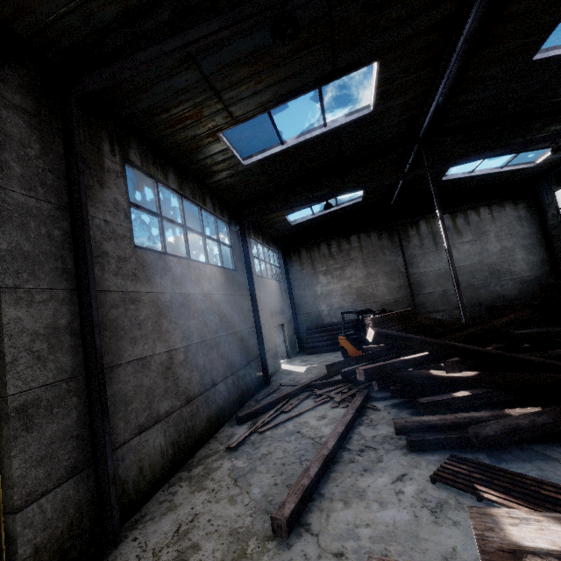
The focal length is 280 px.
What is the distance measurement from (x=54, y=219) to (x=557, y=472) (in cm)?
838

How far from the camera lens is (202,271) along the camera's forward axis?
8555 millimetres

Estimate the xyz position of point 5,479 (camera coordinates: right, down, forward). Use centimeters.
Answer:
(-325, 235, 331)

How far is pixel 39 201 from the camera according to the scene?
4199 millimetres

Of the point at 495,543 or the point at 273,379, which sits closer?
the point at 495,543

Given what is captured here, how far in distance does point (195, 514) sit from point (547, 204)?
2197 cm

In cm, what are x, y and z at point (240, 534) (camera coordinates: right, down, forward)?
(-56, 355, 392)

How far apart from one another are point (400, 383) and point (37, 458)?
685 cm

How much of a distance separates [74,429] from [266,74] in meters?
7.66

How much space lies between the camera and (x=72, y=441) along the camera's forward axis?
400 centimetres

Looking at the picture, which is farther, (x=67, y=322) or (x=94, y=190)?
(x=94, y=190)

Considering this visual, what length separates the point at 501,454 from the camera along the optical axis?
4.66 metres

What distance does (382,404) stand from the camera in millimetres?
7617

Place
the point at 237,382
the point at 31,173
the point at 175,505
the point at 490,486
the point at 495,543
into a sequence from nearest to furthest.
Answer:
1. the point at 495,543
2. the point at 490,486
3. the point at 31,173
4. the point at 175,505
5. the point at 237,382

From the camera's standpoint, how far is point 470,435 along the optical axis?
16.2ft

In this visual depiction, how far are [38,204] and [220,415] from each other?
655cm

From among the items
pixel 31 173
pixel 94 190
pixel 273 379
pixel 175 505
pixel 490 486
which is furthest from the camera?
pixel 273 379

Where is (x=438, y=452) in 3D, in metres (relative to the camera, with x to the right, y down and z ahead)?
(2.83, 3.08, 5.01)

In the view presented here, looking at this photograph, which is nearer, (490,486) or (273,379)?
(490,486)

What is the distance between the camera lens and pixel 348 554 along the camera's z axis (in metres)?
3.32

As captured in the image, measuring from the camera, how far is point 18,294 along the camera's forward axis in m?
3.71

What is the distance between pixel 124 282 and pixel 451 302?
18.4 meters

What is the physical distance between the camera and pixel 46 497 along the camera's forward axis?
11.7 ft
